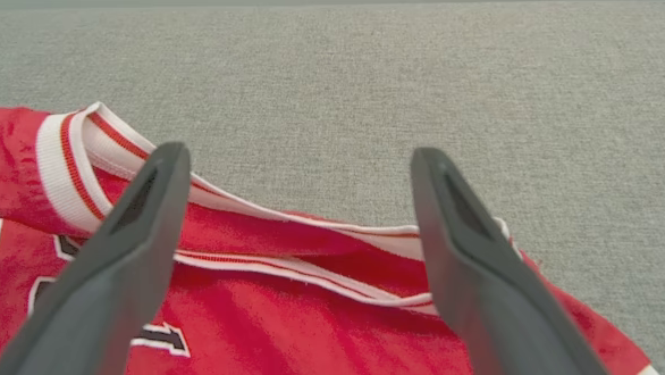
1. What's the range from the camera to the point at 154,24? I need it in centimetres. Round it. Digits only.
39
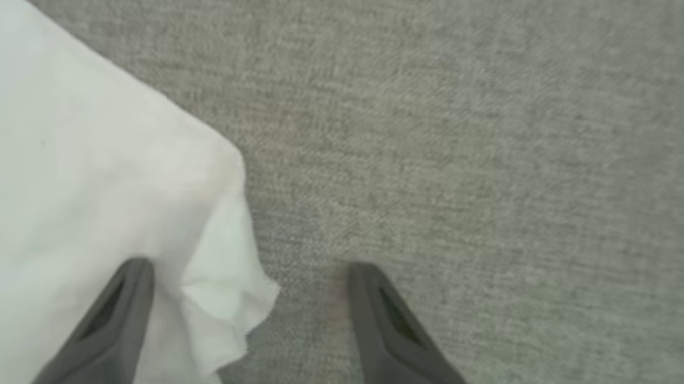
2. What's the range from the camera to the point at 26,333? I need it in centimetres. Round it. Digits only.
9
